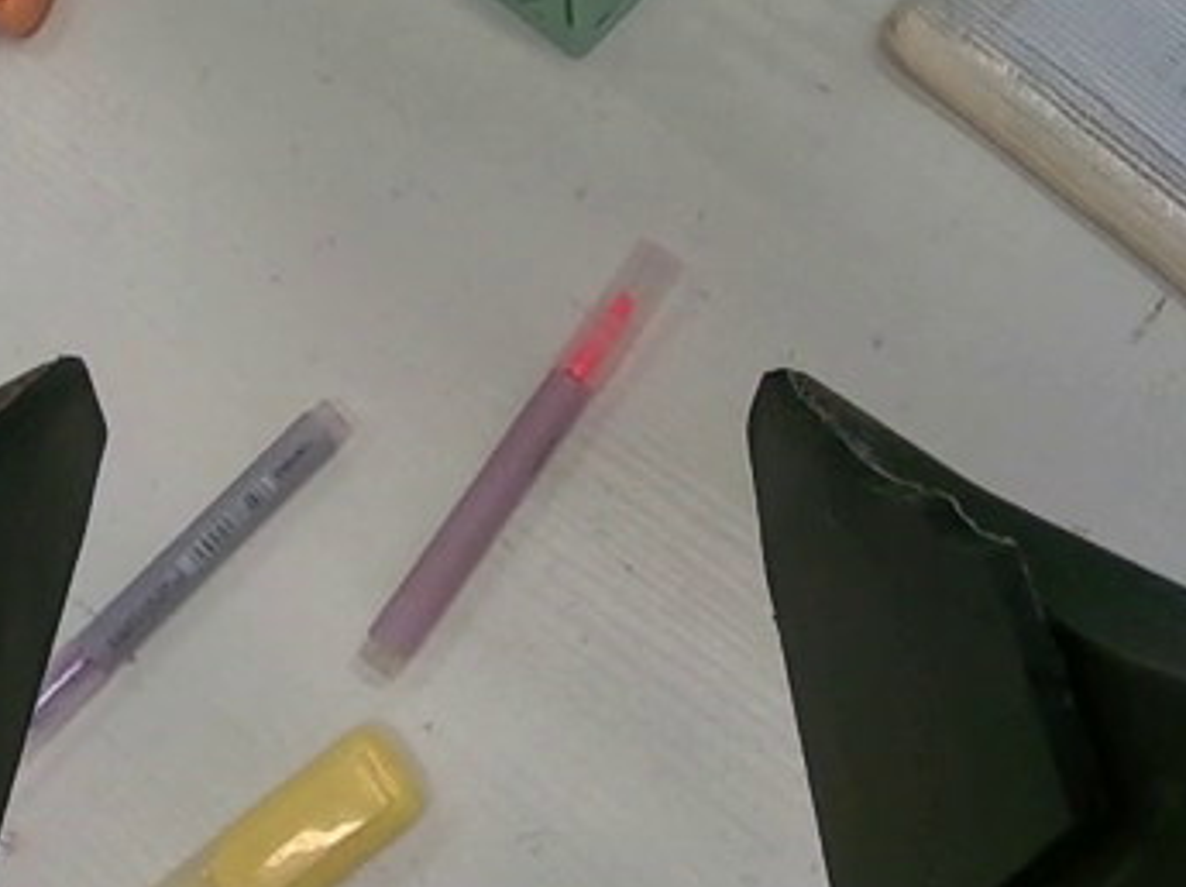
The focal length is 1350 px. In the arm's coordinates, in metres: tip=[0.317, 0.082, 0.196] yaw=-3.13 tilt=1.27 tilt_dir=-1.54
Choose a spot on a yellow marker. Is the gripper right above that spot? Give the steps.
Yellow marker: pixel (297, 847)
Where the gripper would land: (513, 606)
Gap right in the image ~ -0.046 m
Gap up in the image ~ -0.052 m
Image right, in the arm's axes = (cos(yaw), sin(yaw)) = (cos(-3.13), sin(-3.13)) = (-1.000, -0.012)
Image up, in the arm's axes = (-sin(yaw), cos(yaw)) = (0.012, -1.000)
Move = gap right * image right + gap up * image up = -0.046 * (-1.000, -0.012) + (-0.052) * (0.012, -1.000) = (0.045, 0.053) m
Target = tip + move = (0.317, 0.082) + (0.045, 0.053) = (0.362, 0.135) m
Distance to move = sqrt(0.045**2 + 0.053**2) = 0.070 m
Lined up (within 0.02 m)? 0.070 >= 0.02, so no
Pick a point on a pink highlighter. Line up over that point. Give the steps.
Pink highlighter: pixel (572, 383)
Where the gripper would land: (513, 606)
Gap right in the image ~ 0.015 m
Gap up in the image ~ 0.053 m
Image right, in the arm's axes = (cos(yaw), sin(yaw)) = (cos(-3.13), sin(-3.13)) = (-1.000, -0.012)
Image up, in the arm's axes = (-sin(yaw), cos(yaw)) = (0.012, -1.000)
Move = gap right * image right + gap up * image up = 0.015 * (-1.000, -0.012) + 0.053 * (0.012, -1.000) = (-0.014, -0.053) m
Target = tip + move = (0.317, 0.082) + (-0.014, -0.053) = (0.303, 0.029) m
Distance to move = sqrt((-0.014)**2 + (-0.053)**2) = 0.055 m
Lined up before moving (within 0.02 m)? 0.055 >= 0.02, so no
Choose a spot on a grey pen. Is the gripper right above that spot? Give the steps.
Grey pen: pixel (314, 438)
Where the gripper would land: (513, 606)
Gap right in the image ~ -0.049 m
Gap up in the image ~ 0.041 m
Image right, in the arm's axes = (cos(yaw), sin(yaw)) = (cos(-3.13), sin(-3.13)) = (-1.000, -0.012)
Image up, in the arm's axes = (-sin(yaw), cos(yaw)) = (0.012, -1.000)
Move = gap right * image right + gap up * image up = -0.049 * (-1.000, -0.012) + 0.041 * (0.012, -1.000) = (0.049, -0.040) m
Target = tip + move = (0.317, 0.082) + (0.049, -0.040) = (0.366, 0.042) m
Distance to move = sqrt(0.049**2 + (-0.040)**2) = 0.063 m
Lined up (within 0.02 m)? 0.063 >= 0.02, so no
